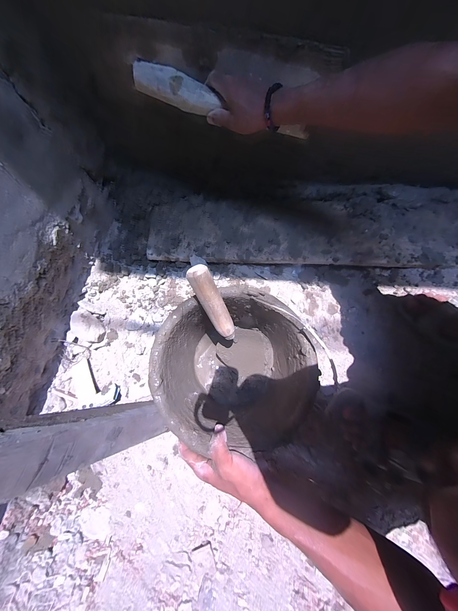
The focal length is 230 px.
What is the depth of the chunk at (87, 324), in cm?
50.8
